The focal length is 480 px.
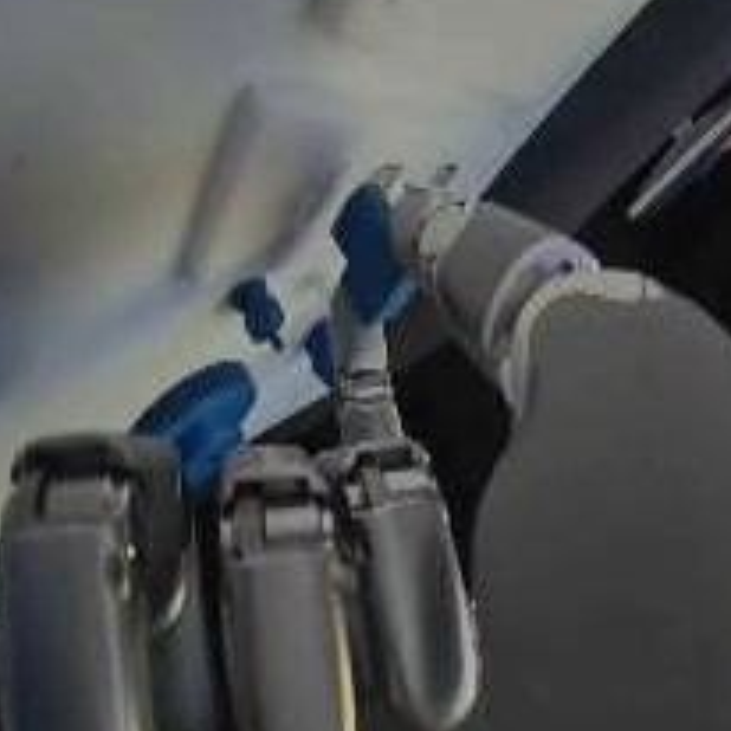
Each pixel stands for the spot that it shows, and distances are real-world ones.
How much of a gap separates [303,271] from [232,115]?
0.274 ft

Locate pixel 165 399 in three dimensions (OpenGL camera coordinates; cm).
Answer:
(-7.7, -0.9, -17.8)

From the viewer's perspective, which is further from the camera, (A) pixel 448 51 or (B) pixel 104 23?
(A) pixel 448 51

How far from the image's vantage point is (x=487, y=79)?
0.479 ft

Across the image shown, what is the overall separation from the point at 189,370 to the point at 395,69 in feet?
0.377

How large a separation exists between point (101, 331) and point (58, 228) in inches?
1.47

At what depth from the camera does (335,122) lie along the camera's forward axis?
117 mm

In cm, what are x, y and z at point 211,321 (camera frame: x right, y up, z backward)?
(-5.4, 1.2, -16.5)

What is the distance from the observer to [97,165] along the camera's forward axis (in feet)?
0.276

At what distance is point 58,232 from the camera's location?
89mm

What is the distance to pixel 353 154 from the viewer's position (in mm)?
133

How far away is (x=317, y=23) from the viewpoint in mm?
93

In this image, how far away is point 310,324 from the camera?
0.764 ft

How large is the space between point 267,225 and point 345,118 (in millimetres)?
31

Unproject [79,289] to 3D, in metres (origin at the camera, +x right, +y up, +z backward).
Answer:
(-0.067, 0.014, -0.104)

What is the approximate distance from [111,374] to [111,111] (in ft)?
0.260

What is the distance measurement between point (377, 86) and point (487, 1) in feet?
0.113

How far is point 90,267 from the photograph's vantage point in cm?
10.2

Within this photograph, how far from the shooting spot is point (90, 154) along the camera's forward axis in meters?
0.081
